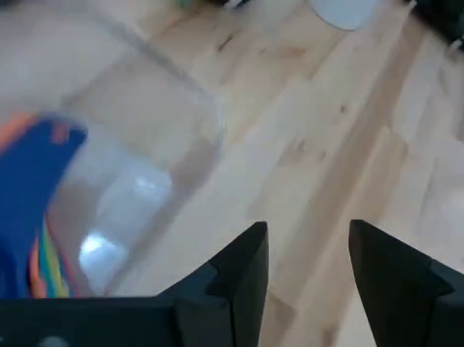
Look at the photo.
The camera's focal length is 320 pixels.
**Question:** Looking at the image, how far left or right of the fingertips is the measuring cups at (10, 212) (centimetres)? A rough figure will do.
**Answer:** left by 15

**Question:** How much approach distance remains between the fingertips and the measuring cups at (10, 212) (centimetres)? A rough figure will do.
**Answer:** 5

